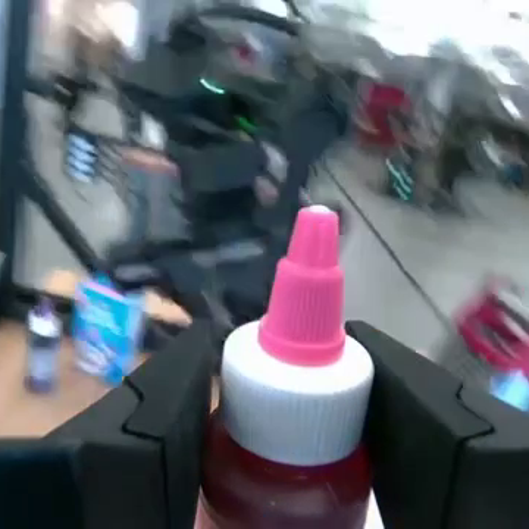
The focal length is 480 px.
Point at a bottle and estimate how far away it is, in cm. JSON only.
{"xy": [287, 462], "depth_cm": 8.1}
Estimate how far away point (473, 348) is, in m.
0.576
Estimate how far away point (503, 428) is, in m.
0.061
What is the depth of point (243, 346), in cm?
8.7
